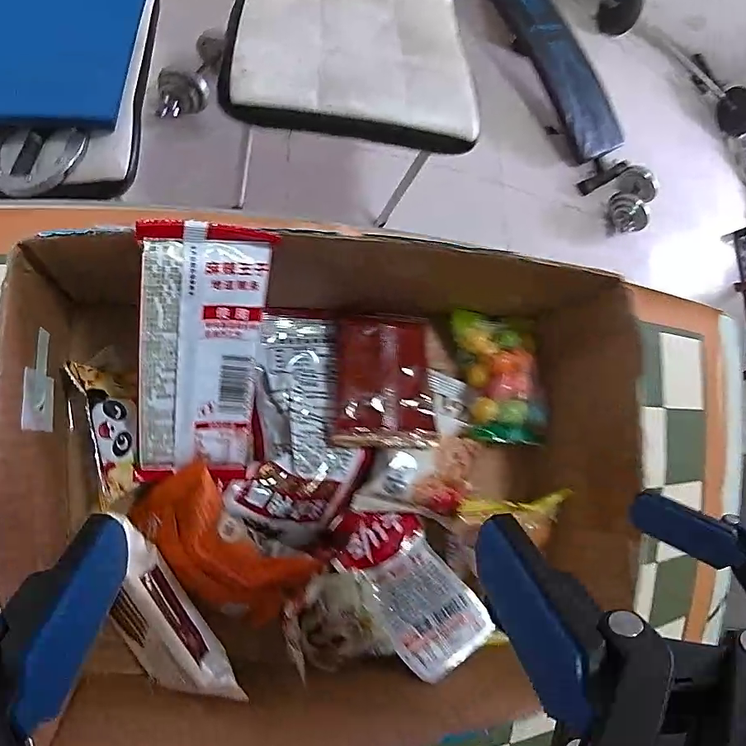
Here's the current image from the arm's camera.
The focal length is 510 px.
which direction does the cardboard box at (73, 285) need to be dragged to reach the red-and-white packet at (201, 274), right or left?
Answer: right
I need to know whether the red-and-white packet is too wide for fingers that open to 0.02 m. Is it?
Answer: yes
